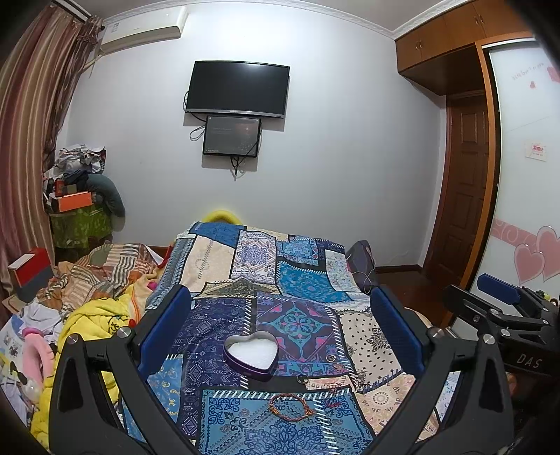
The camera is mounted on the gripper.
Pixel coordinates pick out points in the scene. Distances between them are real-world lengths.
[request] How distant is pixel (357, 357) from pixel (267, 122)? Use a full sentence.
[reply] The segment joining pixel (267, 122) and pixel (357, 357) has a length of 5.1 feet.
[request] Please estimate how far pixel (277, 126) lies from pixel (256, 200). Use a full sentence.
[reply] The estimated distance from pixel (256, 200) to pixel (277, 126) is 1.9 feet.
[request] Length of the straight line joining pixel (156, 134) and pixel (160, 240)? Tell me briefly.
[reply] Straight-line distance, pixel (156, 134) to pixel (160, 240): 2.8 feet.
[request] Camera distance of pixel (418, 197)? Use a full sentence.
[reply] The camera is separated from pixel (418, 197) by 6.1 feet.
[request] Pixel (267, 122) — depth? Use a full sentence.
[reply] In camera coordinates, pixel (267, 122) has a depth of 4.8 feet.
[request] Which of pixel (357, 357) and pixel (277, 126) is the camera farther from? Use a full sentence.
[reply] From the camera's viewpoint, the farther of pixel (357, 357) and pixel (277, 126) is pixel (277, 126).
